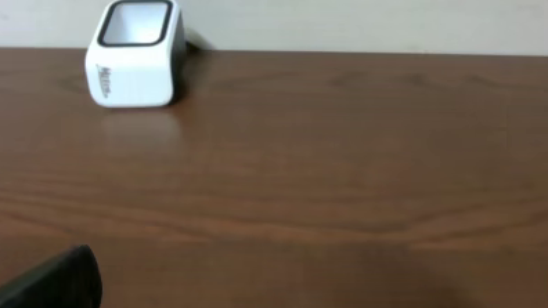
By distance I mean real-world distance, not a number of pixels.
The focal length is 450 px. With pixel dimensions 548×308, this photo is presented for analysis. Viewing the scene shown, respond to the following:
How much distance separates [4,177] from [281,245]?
0.255 metres

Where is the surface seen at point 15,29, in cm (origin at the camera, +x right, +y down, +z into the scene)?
(-35.7, -17.5, 64.8)

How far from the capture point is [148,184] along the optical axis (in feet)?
1.280

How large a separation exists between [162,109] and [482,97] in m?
0.350

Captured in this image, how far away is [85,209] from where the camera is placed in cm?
36.9

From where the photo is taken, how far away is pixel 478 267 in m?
0.292

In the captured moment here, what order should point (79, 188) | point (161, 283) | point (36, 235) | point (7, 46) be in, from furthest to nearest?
point (7, 46) → point (79, 188) → point (36, 235) → point (161, 283)

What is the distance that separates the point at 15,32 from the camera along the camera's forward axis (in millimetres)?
651

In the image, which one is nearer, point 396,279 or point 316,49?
point 396,279

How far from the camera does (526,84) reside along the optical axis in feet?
1.619

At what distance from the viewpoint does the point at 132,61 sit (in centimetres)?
46.4

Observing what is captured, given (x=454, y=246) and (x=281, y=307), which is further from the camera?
(x=454, y=246)

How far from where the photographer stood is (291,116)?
46.5 cm

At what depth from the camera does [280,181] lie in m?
0.381

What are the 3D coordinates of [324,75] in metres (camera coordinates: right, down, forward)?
(0.063, -0.096, 0.540)

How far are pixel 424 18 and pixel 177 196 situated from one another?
1.267 feet

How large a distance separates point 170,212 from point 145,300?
8.0cm

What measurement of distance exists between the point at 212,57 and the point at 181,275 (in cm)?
35.8

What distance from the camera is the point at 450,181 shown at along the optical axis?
0.364 metres

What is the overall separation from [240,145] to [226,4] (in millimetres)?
245

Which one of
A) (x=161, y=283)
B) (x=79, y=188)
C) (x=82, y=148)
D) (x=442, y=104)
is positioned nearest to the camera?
(x=161, y=283)

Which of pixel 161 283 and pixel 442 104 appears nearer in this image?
pixel 161 283

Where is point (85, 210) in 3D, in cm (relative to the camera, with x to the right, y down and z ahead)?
(-14.5, 4.3, 36.8)
